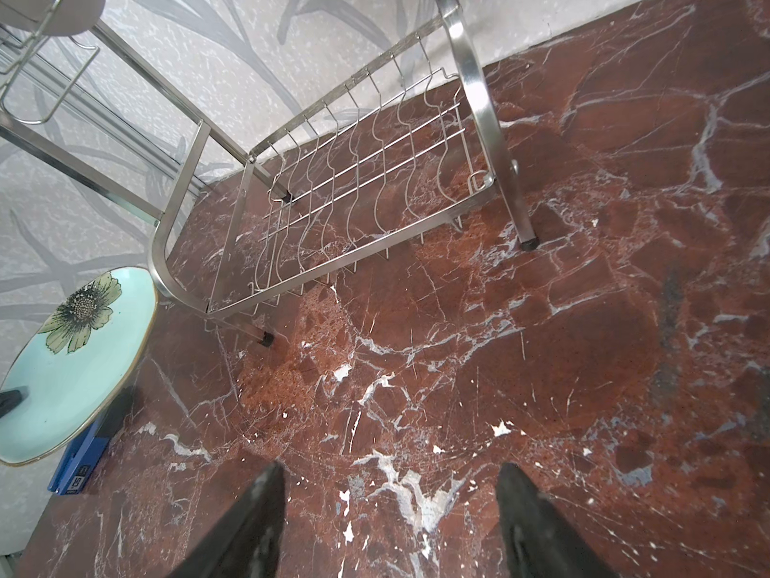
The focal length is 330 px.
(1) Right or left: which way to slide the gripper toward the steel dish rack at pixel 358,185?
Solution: left
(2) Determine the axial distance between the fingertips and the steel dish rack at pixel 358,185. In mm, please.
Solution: approximately 394 mm
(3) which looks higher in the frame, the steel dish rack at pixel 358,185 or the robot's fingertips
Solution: the steel dish rack at pixel 358,185
